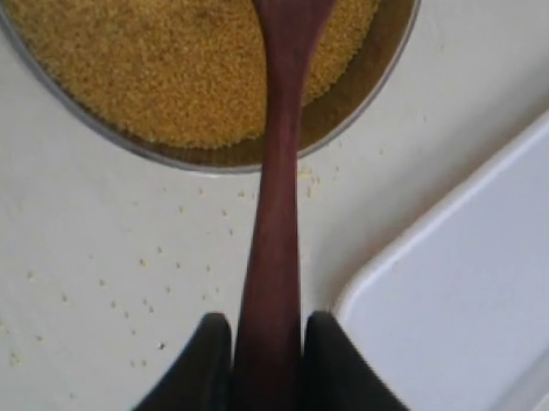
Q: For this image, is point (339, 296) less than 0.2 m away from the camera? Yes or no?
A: no
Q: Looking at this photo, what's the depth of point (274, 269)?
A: 0.102 m
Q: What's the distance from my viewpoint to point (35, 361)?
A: 0.220 m
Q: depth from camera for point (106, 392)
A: 0.239 m
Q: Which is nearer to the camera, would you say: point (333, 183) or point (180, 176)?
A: point (180, 176)
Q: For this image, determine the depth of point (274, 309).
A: 0.100 m
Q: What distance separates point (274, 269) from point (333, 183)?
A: 0.180 m
